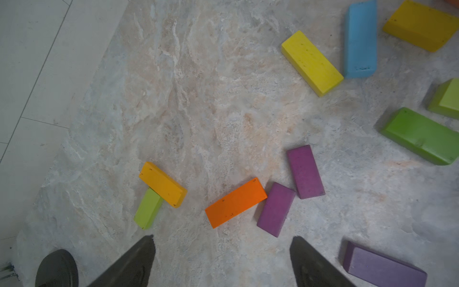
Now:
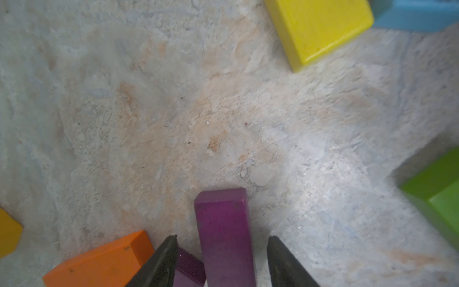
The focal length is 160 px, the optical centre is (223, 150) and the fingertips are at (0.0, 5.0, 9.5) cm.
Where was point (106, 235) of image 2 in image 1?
[235, 185]
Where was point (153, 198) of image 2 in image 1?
[261, 160]
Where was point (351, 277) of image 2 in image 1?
[372, 180]
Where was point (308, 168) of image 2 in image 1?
[335, 131]
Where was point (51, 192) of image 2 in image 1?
[206, 168]
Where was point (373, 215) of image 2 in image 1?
[372, 146]
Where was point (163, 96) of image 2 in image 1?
[264, 115]
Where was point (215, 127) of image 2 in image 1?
[289, 123]
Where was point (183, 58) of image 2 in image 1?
[272, 100]
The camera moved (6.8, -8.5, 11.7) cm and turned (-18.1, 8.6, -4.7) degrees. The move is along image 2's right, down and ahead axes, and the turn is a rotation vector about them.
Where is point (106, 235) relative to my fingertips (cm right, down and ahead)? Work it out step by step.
Same point in image 1: (235, 185)
Lens distortion: small
Without the rotation = (235, 185) rotated by (18.1, -8.6, 4.7) degrees = (210, 134)
Disparity in x = 210 - 106 = 104 px
Pixels from centre = 210 - 223 = -13 px
Depth = (focal length * move right - pixels from centre * move ahead) / disparity = (160 * 6.8 - (-13) * 11.7) / 104 = (1088 - (-152.1)) / 104 = 1240.1 / 104 = 11.9 cm
Right of the camera: about -8.6 cm
Down from the camera: about 5.9 cm
From the fingertips = (right, down, depth) - fingertips = (-8.6, 5.9, 11.9) - (0.0, 5.0, 9.5) = (-8.6, 0.9, 2.4) cm
Between the fingers? no
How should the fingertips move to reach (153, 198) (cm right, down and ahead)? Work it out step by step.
Same point in image 1: (261, 160)
Lens distortion: small
Without the rotation = (261, 160) rotated by (18.1, -8.6, 4.7) degrees = (238, 111)
Disparity in y = 111 - 198 = -87 px
Pixels from centre = 111 - 150 = -39 px
Depth = (focal length * move down - pixels from centre * move ahead) / disparity = (160 * (-8.5) - (-39) * 11.7) / (-87) = (-1360 - (-456.3)) / (-87) = -903.7 / (-87) = 10.4 cm
Right of the camera: about -4.5 cm
Down from the camera: about 2.9 cm
From the fingertips = (right, down, depth) - fingertips = (-4.5, 2.9, 10.4) - (0.0, 5.0, 9.5) = (-4.5, -2.1, 0.9) cm
Between the fingers? no
